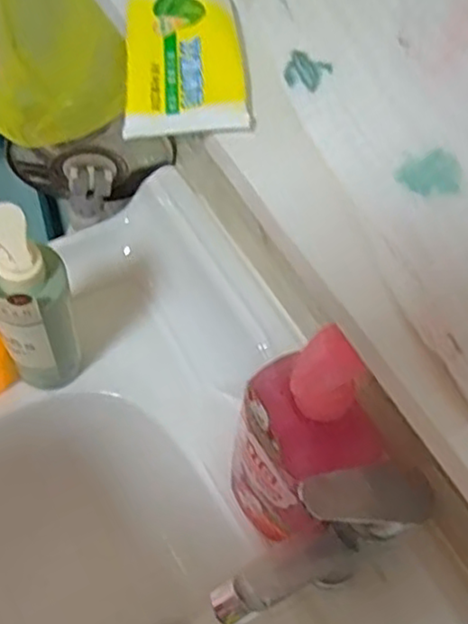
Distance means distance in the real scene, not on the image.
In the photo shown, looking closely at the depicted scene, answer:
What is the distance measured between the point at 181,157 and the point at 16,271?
27.4cm

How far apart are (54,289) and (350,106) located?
0.286 m

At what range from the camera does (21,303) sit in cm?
49.1

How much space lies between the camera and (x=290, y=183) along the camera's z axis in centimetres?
32.7

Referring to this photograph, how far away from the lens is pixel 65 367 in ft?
2.015

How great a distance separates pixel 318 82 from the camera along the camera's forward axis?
33.4 cm

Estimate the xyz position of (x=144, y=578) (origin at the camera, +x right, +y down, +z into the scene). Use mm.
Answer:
(-88, 264, 624)

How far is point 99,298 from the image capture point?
704mm

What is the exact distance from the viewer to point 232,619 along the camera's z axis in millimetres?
435

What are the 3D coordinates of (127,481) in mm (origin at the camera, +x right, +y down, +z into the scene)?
(-108, 173, 652)

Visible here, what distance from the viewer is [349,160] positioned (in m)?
0.315

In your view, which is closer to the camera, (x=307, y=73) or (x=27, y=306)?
(x=307, y=73)

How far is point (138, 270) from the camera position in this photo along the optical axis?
706mm

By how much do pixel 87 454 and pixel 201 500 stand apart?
0.408ft

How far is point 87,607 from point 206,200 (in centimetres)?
41.9

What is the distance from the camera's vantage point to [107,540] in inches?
25.15

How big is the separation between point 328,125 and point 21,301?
26.8 cm

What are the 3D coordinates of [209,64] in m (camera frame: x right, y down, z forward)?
(-0.014, -0.114, 0.344)

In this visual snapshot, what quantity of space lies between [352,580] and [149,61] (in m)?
0.427
